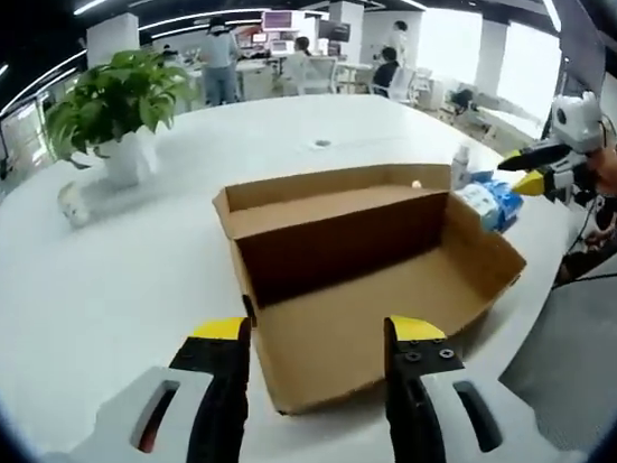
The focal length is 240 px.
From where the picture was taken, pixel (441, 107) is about 3.8 m away.
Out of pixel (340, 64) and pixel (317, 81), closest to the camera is pixel (317, 81).
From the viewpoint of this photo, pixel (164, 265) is 0.3 m away.
